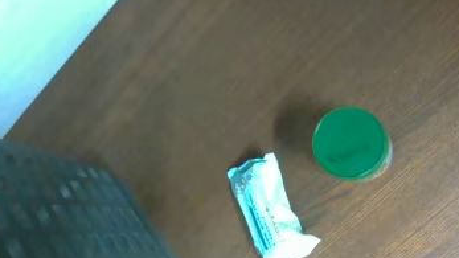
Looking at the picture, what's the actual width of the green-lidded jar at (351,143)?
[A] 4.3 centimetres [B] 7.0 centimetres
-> B
